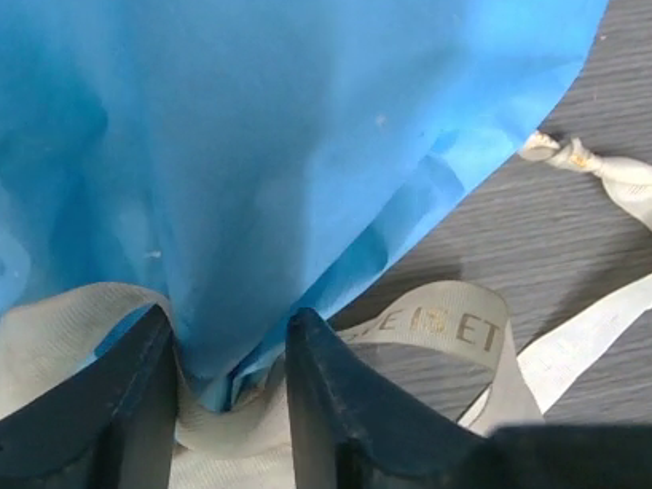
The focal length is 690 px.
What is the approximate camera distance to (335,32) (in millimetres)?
115

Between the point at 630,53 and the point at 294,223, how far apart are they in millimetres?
149

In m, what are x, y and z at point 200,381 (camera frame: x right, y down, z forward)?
(-0.026, 0.028, 0.139)

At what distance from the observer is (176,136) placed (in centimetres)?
11.7

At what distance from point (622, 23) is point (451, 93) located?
0.120m

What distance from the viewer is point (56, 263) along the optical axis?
0.146 meters

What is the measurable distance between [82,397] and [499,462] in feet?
0.222

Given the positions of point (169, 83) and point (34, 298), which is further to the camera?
point (34, 298)

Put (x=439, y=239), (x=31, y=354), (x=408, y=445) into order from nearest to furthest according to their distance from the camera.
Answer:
(x=408, y=445) → (x=31, y=354) → (x=439, y=239)

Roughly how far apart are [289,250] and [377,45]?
3.9cm

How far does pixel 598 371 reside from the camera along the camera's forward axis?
0.262 metres

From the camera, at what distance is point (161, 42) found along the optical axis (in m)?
0.111

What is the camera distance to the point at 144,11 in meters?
0.111

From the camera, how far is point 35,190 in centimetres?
14.0

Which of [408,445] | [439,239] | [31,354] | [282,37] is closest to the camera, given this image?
[408,445]

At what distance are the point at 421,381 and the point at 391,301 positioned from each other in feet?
0.112

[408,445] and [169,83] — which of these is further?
[169,83]

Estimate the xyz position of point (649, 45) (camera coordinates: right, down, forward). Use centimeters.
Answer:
(9.8, -6.1, 22.3)

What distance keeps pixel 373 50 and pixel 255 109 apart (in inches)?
0.87

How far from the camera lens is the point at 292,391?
0.122 meters

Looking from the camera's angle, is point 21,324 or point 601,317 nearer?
point 21,324

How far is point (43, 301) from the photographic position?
0.465 ft

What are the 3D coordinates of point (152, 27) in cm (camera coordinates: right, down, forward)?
(-2.9, -3.6, 11.1)
